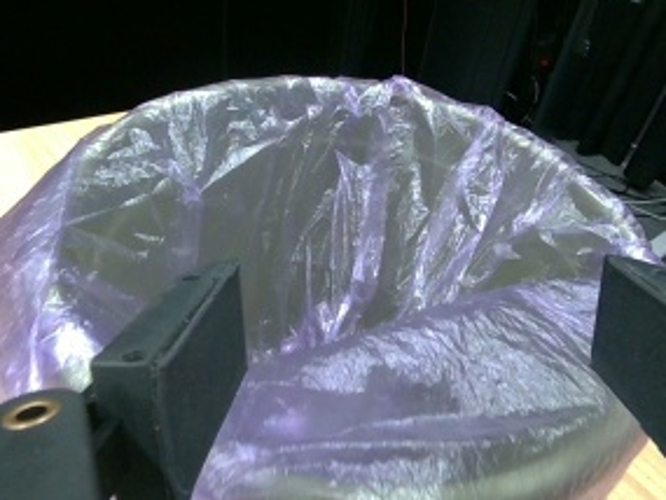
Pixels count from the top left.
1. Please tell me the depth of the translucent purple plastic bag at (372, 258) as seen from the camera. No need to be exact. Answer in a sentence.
From the viewpoint of this photo, the translucent purple plastic bag at (372, 258) is 265 mm away.
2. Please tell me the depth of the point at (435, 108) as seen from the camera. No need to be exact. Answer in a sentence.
From the viewpoint of this photo, the point at (435, 108) is 259 mm away.
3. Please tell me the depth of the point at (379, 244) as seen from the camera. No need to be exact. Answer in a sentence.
From the viewpoint of this photo, the point at (379, 244) is 265 mm away.
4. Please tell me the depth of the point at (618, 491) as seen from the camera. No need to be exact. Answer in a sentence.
From the viewpoint of this photo, the point at (618, 491) is 316 mm away.
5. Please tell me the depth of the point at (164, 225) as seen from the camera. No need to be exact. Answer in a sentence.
From the viewpoint of this photo, the point at (164, 225) is 190 mm away.
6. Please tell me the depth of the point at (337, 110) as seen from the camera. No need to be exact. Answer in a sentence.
From the viewpoint of this photo, the point at (337, 110) is 259 mm away.
